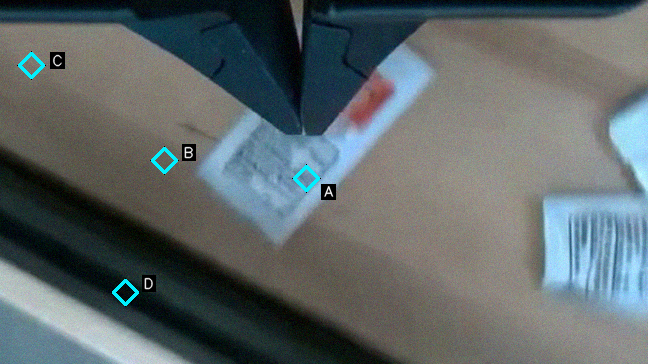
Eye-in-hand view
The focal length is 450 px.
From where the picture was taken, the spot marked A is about 0.12m away.
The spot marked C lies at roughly 0.13m from the camera.
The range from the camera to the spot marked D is 0.12m.
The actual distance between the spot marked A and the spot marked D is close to 0.06m.
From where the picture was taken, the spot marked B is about 0.13m away.
